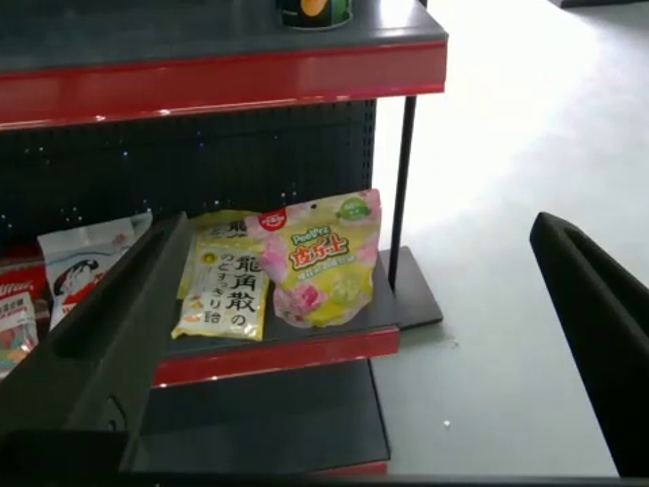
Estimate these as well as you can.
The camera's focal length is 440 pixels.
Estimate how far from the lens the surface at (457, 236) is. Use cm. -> 156.0
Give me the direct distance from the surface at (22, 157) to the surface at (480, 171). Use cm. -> 154.9
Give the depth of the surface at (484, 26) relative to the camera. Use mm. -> 2489
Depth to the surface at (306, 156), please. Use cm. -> 78.5
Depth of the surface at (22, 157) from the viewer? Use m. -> 0.711
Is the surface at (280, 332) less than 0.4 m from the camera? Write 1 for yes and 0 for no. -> 0
